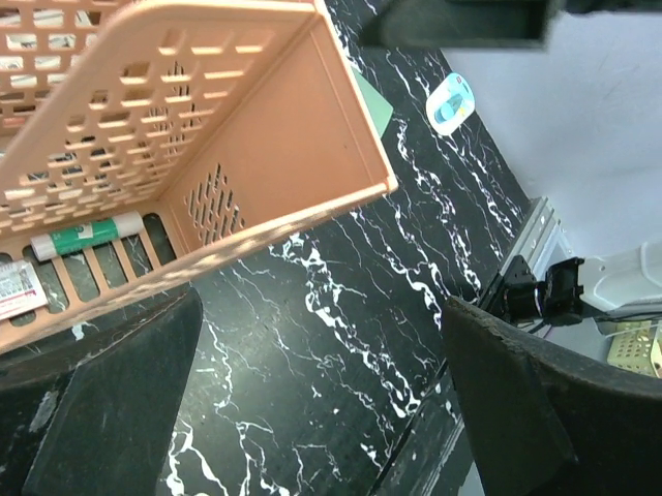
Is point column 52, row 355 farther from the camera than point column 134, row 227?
No
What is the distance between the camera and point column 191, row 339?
It's roughly 14.1 cm from the lens.
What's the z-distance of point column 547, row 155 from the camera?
Roughly 78.2 cm from the viewpoint.
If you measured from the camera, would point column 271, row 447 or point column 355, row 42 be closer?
Point column 271, row 447 is nearer the lens.
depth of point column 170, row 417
Maybe 12.1 cm.
